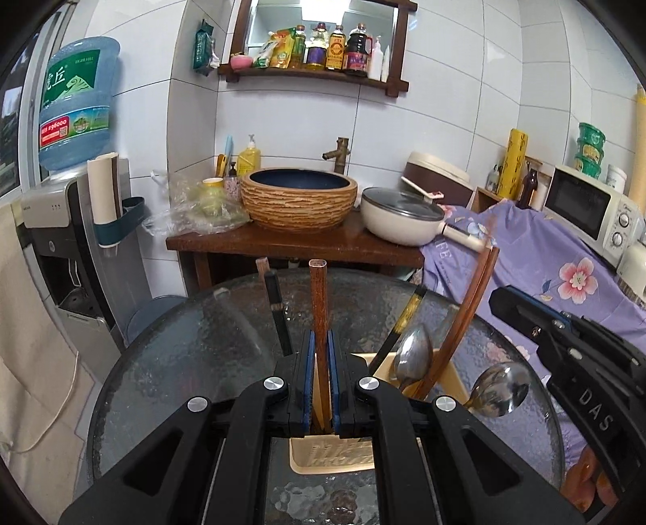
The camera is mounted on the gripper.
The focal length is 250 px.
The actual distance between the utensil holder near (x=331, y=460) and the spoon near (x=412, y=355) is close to 12.6 cm.
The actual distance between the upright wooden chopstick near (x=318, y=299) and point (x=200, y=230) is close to 69.7 cm.
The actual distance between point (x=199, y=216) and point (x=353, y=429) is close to 75.8 cm.
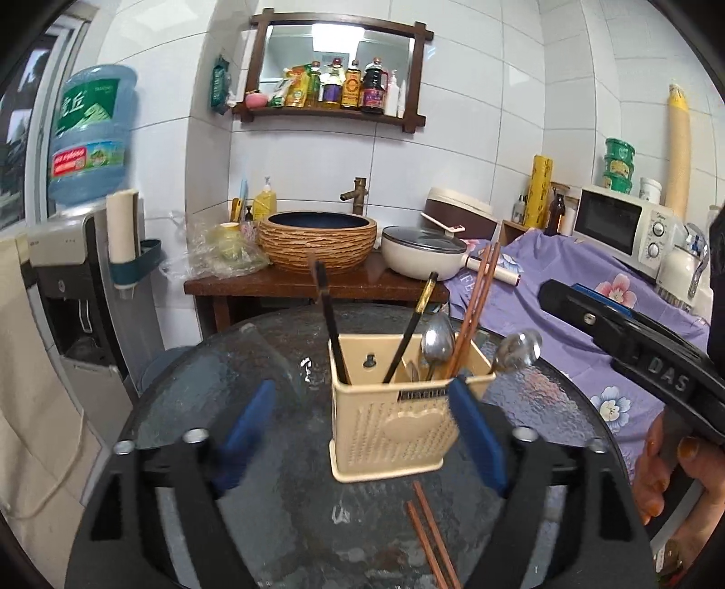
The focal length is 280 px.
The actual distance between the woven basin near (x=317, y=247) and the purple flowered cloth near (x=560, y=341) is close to 77.0 cm.
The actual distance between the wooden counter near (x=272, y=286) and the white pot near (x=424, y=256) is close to 43.4 cm.
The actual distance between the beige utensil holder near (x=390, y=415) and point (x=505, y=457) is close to 16.7 cm.
